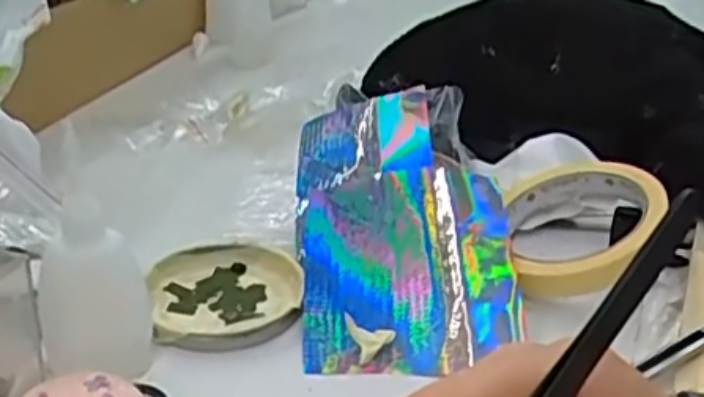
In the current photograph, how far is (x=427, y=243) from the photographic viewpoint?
449 mm

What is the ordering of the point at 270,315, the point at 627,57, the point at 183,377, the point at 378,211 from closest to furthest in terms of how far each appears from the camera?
the point at 183,377
the point at 270,315
the point at 378,211
the point at 627,57

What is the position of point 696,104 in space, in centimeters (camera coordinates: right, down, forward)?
(23.5, -6.4, 59.9)

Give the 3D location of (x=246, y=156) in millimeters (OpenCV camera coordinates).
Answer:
(-69, -27, 594)

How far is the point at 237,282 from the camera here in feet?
1.51

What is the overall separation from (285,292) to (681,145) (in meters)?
0.28

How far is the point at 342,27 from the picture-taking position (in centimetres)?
99.2

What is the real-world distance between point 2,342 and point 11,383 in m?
0.02

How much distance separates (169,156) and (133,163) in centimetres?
2.4

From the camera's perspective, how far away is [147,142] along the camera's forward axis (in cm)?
61.4

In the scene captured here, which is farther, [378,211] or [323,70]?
[323,70]

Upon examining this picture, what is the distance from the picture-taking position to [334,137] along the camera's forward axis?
510 millimetres

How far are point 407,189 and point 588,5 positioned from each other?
8.42 inches

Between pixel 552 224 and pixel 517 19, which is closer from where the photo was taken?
pixel 552 224

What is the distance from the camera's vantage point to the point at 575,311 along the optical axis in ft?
1.44

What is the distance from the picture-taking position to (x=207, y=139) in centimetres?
60.5

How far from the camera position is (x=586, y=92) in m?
0.61

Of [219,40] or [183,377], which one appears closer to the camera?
[183,377]

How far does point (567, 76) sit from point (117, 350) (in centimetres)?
37.1

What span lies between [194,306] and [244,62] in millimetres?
363

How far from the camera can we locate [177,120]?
649 millimetres

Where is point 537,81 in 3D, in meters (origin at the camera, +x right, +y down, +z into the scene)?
(0.132, -0.083, 0.629)

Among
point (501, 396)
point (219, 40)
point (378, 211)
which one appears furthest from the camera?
point (219, 40)
